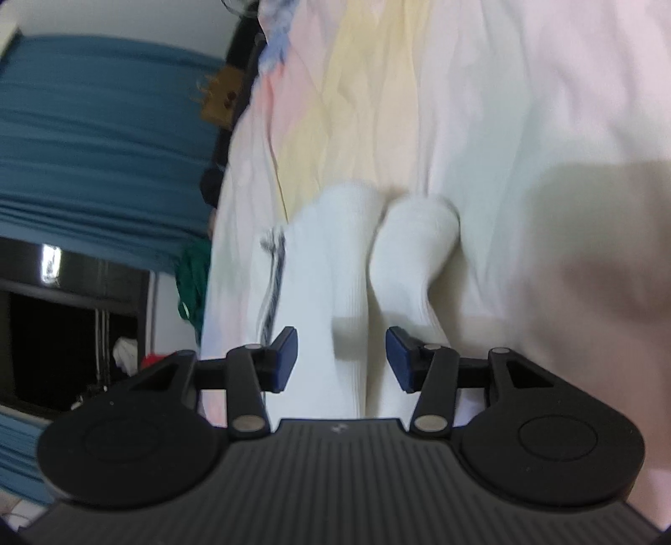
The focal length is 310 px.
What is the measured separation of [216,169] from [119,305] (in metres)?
1.034

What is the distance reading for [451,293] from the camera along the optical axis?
14.0 centimetres

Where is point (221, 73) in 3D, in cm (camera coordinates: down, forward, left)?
(-95.1, 128.3, 60.6)

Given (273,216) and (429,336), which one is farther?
(273,216)

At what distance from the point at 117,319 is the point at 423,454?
80.40 inches

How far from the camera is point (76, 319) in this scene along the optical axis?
138.2cm

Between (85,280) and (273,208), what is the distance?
5.712 ft

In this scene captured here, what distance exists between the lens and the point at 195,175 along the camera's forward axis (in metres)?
1.536

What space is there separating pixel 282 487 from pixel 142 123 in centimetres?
189.0

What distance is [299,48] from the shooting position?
40.8cm

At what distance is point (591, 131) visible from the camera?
85 millimetres

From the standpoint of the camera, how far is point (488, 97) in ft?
0.449

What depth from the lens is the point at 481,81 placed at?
0.459 ft

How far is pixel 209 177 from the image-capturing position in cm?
122.2

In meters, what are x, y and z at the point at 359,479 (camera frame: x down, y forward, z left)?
(0.037, 0.044, -0.003)

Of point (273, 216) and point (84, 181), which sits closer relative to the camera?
point (273, 216)

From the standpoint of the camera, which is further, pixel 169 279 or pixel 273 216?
pixel 169 279

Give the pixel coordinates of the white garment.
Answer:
(335, 260)
